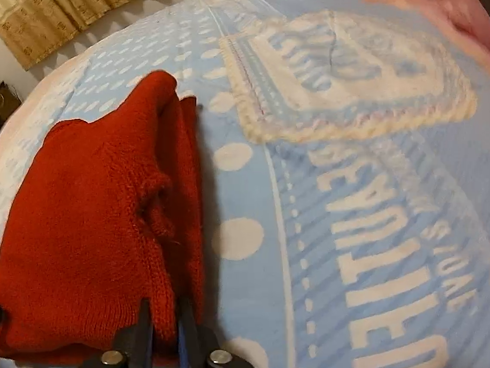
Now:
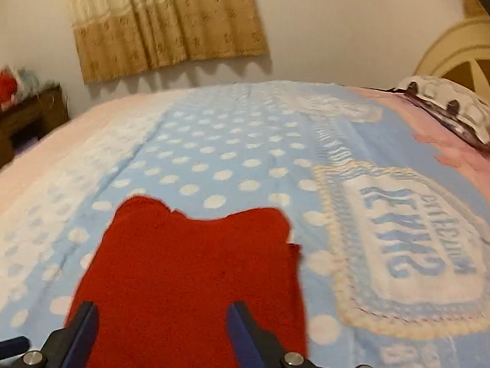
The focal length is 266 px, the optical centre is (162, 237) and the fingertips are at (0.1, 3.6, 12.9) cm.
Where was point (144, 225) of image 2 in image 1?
[59, 144]
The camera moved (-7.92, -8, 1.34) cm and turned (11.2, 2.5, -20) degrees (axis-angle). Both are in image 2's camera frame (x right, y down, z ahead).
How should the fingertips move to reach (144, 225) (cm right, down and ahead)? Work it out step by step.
Same point in image 1: (59, 144)
Lens distortion: too large to triangulate
Estimated depth ≈ 30.3 cm
Right of the camera = (x − centre x) × depth ÷ focal length = (144 − 162) × 30.3 ÷ 266 = -2.1 cm
Down from the camera = (y − centre y) × depth ÷ focal length = (225 − 237) × 30.3 ÷ 266 = -1.4 cm
From the fingertips = (right, down, depth) − fingertips = (-2.1, -1.4, 30.3) − (0.1, 3.6, 12.9) = (-2.2, -5.0, 17.4) cm
Is that point where the fingertips would close? no
